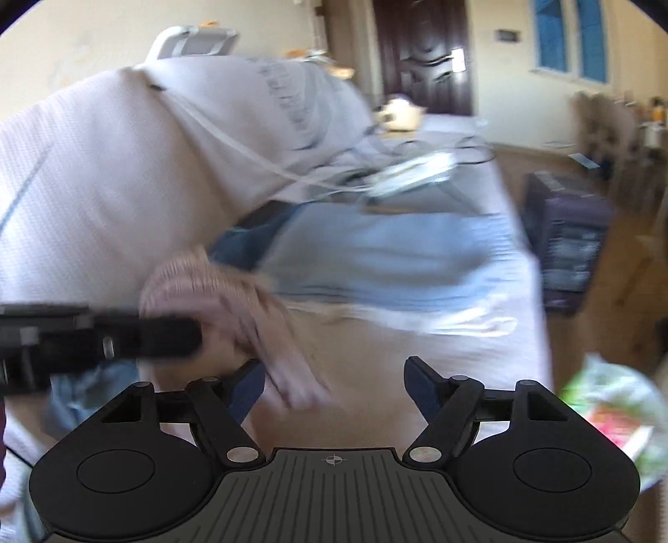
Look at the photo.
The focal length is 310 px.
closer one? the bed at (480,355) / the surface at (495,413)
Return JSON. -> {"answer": "surface at (495,413)"}
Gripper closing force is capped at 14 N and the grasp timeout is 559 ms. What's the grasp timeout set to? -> 559 ms
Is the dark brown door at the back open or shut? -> Shut
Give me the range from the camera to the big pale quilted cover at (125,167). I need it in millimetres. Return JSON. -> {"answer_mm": 441}
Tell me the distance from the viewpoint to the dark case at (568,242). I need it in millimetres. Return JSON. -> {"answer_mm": 713}
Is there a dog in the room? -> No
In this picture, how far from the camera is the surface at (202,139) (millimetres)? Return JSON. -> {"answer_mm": 619}
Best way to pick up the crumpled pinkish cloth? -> Pinch a raised fold and lift gently
